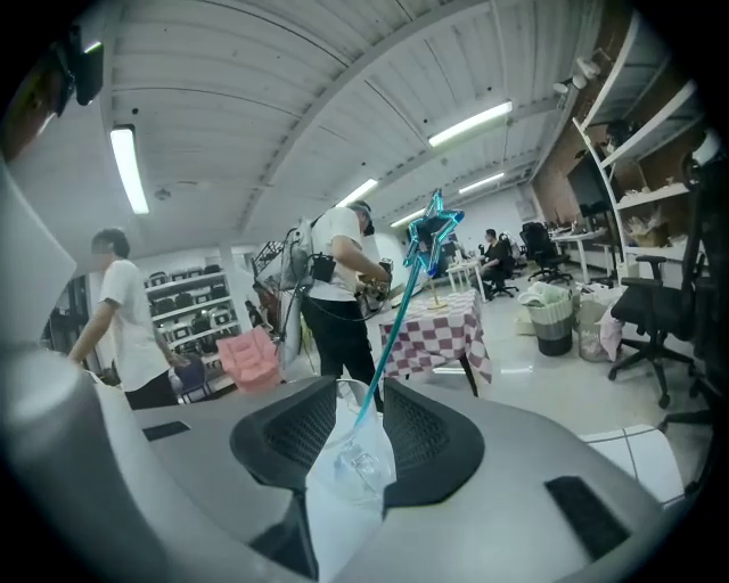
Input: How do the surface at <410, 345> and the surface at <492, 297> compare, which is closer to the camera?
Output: surface at <410, 345>
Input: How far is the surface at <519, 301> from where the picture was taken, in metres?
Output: 1.14
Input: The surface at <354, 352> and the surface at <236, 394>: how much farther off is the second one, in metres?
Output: 1.10
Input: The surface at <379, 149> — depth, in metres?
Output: 2.26
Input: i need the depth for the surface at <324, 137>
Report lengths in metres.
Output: 1.74
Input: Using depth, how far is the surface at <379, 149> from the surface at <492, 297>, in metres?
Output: 3.32
